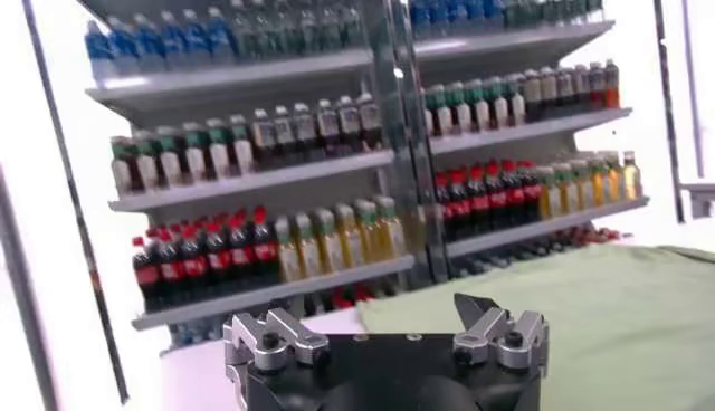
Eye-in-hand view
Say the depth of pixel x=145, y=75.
Pixel x=145, y=75 sits about 0.800 m away.
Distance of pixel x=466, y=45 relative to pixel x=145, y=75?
Estimated: 0.737 m.
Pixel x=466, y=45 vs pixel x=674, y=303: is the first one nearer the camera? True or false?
false
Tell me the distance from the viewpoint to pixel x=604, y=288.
About 0.466 m.
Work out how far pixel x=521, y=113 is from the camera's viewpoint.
About 0.935 m from the camera.
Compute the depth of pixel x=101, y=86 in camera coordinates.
Pixel x=101, y=86 sits about 0.753 m away.
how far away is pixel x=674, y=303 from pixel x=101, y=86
Looks like 1.015 m.
